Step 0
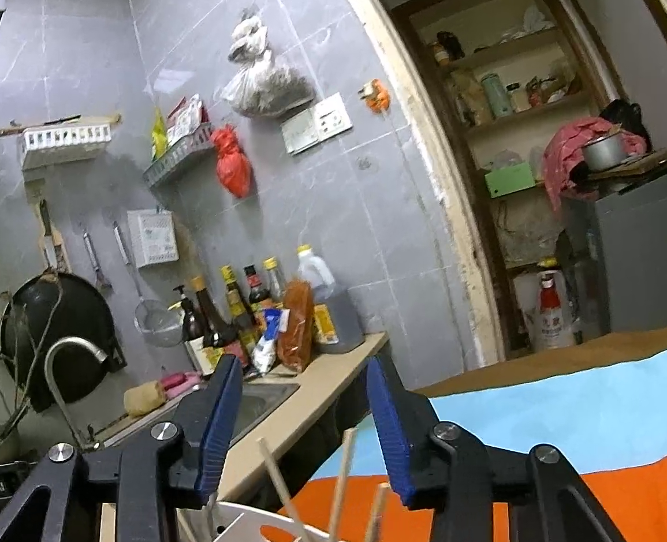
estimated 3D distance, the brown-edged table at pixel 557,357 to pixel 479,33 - 1956mm
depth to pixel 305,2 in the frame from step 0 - 674mm
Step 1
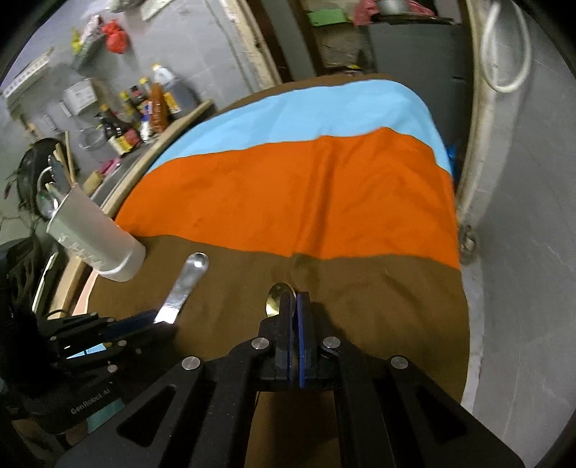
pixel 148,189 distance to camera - 328mm
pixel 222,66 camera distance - 541mm
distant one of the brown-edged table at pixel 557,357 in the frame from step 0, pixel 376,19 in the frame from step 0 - pixel 376,19 in the frame from step 0
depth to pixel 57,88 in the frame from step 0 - 714mm
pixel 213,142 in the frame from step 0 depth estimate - 857mm
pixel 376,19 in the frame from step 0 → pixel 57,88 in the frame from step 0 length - 919mm
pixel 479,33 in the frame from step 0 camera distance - 1574mm
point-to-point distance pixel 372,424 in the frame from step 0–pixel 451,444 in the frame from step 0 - 417mm
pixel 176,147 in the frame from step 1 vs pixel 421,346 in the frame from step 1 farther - pixel 176,147 in the frame from step 1
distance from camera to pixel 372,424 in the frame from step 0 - 457mm
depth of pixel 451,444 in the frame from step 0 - 77mm
